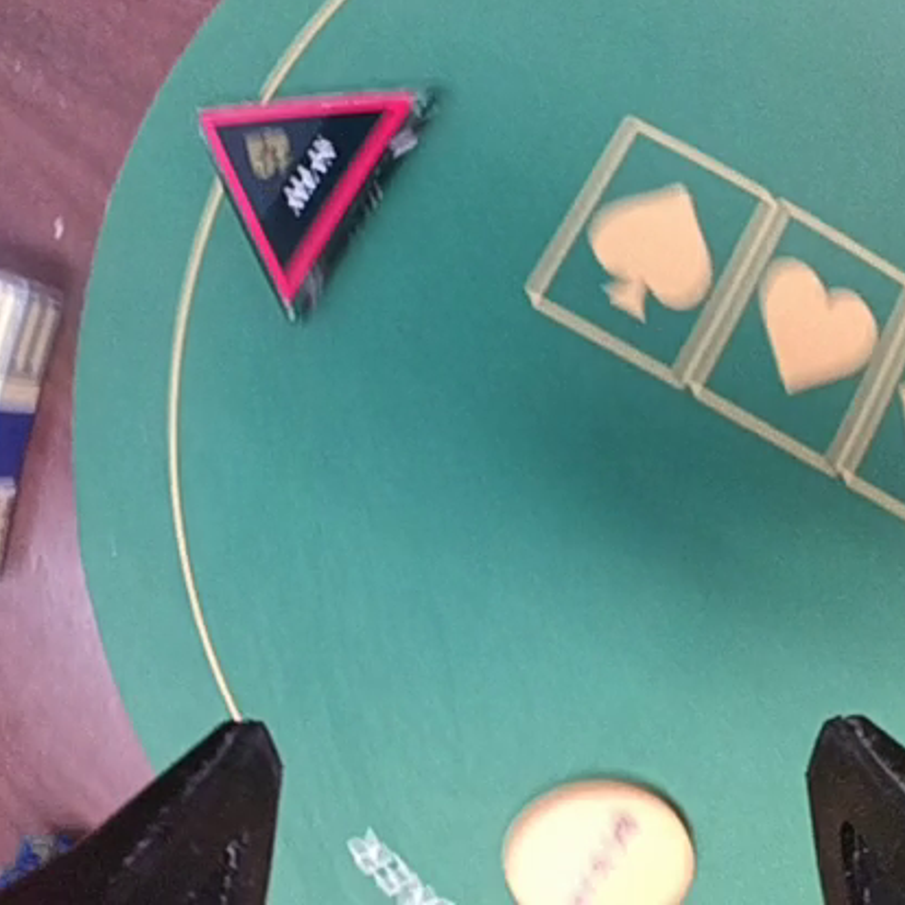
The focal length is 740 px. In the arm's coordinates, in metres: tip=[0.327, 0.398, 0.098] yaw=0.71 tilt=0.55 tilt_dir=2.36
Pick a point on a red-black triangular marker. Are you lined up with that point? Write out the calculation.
Red-black triangular marker: pixel (307, 162)
Where the gripper would land: (561, 643)
Error right in the image ≈ -0.062 m
Error up in the image ≈ 0.120 m
Image right, in the arm's axes = (cos(yaw), sin(yaw)) = (cos(0.71), sin(0.71)) = (0.758, 0.652)
Image up, in the arm's axes = (-sin(yaw), cos(yaw)) = (-0.652, 0.758)
Move = error right · image right + error up · image up = -0.062 · (0.758, 0.652) + 0.120 · (-0.652, 0.758) = (-0.125, 0.051) m
Goal = tip + move = (0.327, 0.398) + (-0.125, 0.051) = (0.202, 0.449) m
Length of the move = √((-0.125)² + 0.051²) = 0.135 m
Lined up (within 0.02 m)? 0.135 ≥ 0.02, so no
